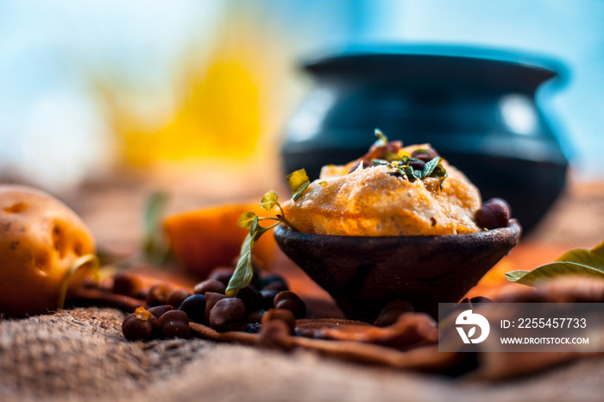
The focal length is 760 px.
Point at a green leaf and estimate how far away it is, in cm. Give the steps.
Location: (246, 260)
Edges: (231, 297), (257, 216)
Span in the image = sqrt((257 - 231)^2 + (297 - 216)^2) = 85 px
Physical span: about 2.5 cm
Distance = focal length * physical span / span in the image = 760 * 2.5 / 85 = 22.4 cm
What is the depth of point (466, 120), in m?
0.363
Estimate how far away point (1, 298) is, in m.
0.235
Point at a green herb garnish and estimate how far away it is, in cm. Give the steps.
Location: (260, 230)
Edges: (225, 293), (300, 169)
Span in the image = sqrt((300 - 225)^2 + (293 - 169)^2) = 145 px
Physical span: about 4.4 cm
Distance = focal length * physical span / span in the image = 760 * 4.4 / 145 = 23.1 cm
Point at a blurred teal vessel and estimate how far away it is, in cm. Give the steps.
Location: (437, 116)
Edges: (308, 95), (554, 136)
Span in the image = sqrt((554 - 308)^2 + (136 - 95)^2) = 249 px
Physical span: about 12.2 cm
Distance = focal length * physical span / span in the image = 760 * 12.2 / 249 = 37.2 cm
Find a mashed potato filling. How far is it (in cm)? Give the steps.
Location: (385, 201)
Edges: (283, 204), (480, 199)
Span in the image = sqrt((480 - 283)^2 + (204 - 199)^2) = 197 px
Physical span: about 5.7 cm
Distance = focal length * physical span / span in the image = 760 * 5.7 / 197 = 22.0 cm
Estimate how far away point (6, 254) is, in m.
0.237
